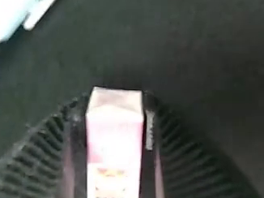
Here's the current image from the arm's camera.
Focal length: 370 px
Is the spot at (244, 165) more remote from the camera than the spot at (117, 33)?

yes

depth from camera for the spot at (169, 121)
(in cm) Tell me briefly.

The camera is separated from the spot at (169, 121) by 11.8 cm.

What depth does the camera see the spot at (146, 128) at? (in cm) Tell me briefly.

The spot at (146, 128) has a depth from the camera of 12.3 cm.

